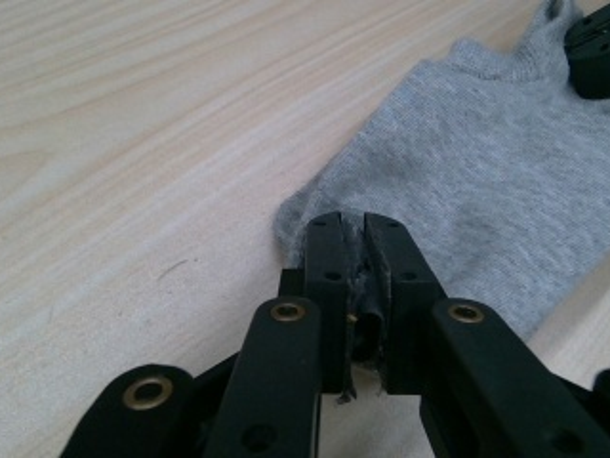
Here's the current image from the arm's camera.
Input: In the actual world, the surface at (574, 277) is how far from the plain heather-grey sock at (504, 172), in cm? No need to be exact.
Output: 3
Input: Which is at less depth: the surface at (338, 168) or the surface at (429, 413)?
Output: surface at (429, 413)
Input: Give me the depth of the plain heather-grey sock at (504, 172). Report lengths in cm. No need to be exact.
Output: 12
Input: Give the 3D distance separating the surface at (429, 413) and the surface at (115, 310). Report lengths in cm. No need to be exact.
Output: 8
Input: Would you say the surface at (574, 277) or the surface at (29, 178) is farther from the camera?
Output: surface at (29, 178)
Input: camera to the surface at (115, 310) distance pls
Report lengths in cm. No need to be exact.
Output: 11
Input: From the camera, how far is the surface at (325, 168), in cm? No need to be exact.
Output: 13
